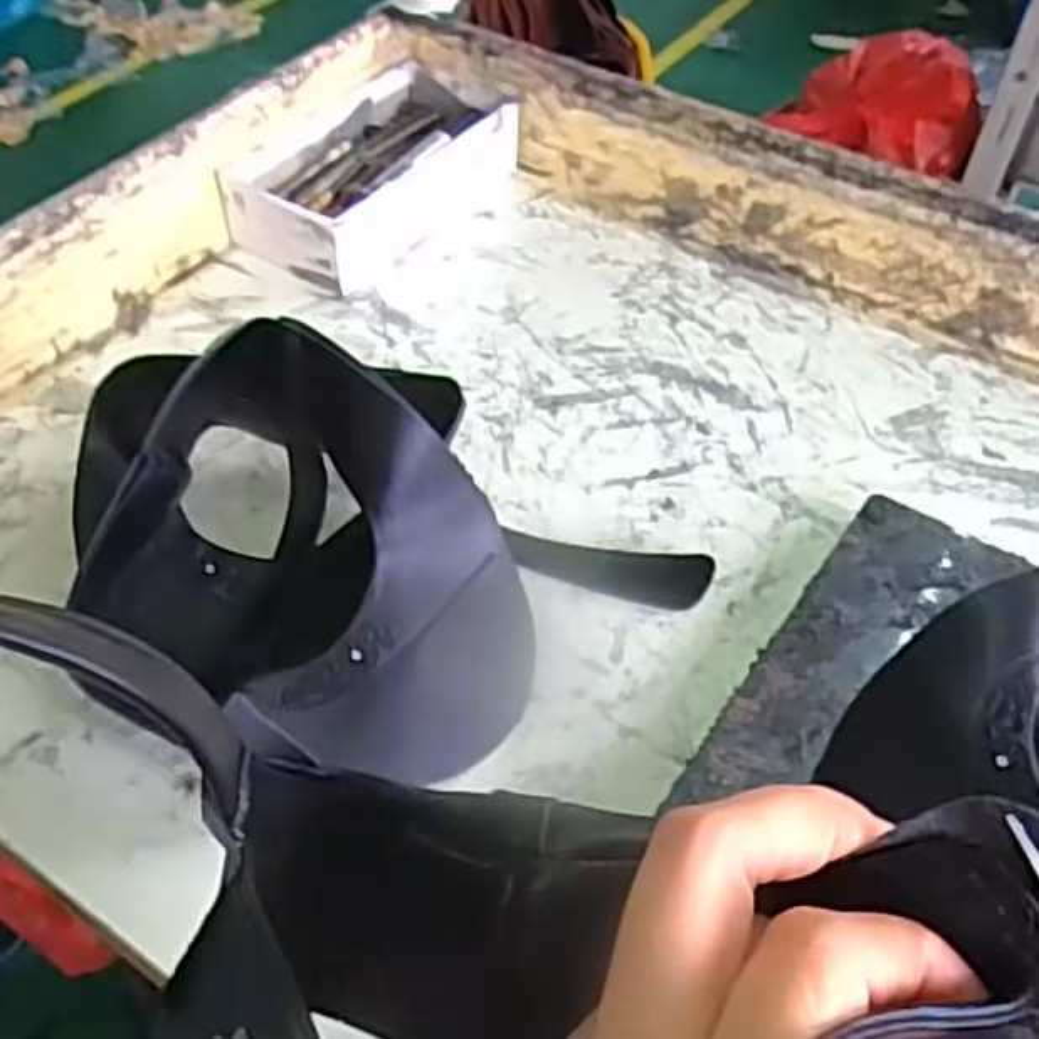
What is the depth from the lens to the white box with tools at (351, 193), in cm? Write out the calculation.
Edge pixels: (258, 258), (510, 100)
Real size parallel to the image plane ≈ 19.5 cm
Size in pixels = √((510 − 258)² + (258 − 100)²) = 297 px
Focal length ≈ 1080 px
Distance = focal length × real size / size in pixels = 1080 × 19.5 / 297 = 70.9 cm
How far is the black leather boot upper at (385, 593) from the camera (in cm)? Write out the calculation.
Edge pixels: (97, 386), (532, 687)
Real size parallel to the image plane ≈ 22.4 cm
Size in pixels = √((532 − 97)² + (687 − 386)²) = 529 px
Distance = focal length × real size / size in pixels = 1080 × 22.4 / 529 = 45.7 cm
